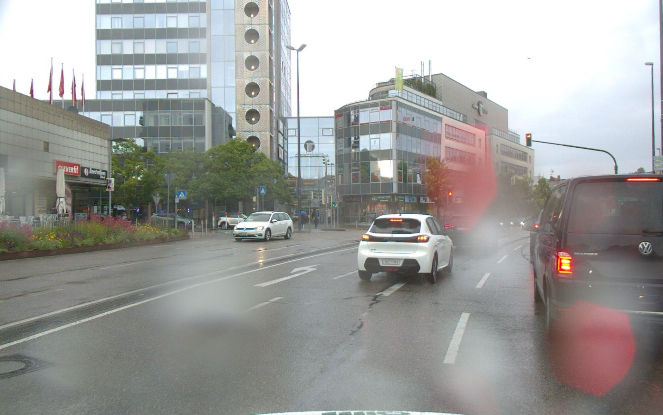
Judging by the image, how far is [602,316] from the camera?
596cm

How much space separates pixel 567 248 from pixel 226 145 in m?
66.5

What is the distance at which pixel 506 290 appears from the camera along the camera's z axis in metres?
10.8

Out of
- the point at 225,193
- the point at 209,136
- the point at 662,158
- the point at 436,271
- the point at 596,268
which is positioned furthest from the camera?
the point at 209,136

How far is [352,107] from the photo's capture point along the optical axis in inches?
3106

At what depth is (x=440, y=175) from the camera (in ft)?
258

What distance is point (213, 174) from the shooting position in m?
66.6

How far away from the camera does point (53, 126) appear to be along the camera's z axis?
36.3m

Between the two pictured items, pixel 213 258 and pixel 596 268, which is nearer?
pixel 596 268

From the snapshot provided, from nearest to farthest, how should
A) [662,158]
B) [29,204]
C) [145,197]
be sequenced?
[662,158] → [29,204] → [145,197]

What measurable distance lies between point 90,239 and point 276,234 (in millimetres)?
10163

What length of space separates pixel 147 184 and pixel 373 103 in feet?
104

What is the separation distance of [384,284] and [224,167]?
58.2 metres

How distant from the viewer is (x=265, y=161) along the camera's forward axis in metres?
69.2

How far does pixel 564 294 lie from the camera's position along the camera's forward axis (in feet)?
20.2

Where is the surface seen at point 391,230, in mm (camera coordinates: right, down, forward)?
(1148, 532, 11646)

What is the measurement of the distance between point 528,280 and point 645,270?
1176 millimetres

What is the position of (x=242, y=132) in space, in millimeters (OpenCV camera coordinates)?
(-13007, -9314, 76544)

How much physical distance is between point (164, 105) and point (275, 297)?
72.2m

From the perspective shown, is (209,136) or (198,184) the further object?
(209,136)

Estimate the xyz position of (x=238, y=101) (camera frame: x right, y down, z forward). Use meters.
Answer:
(-13.53, -13.39, 76.53)

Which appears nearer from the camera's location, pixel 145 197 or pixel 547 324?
pixel 547 324

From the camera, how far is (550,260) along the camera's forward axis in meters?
6.19
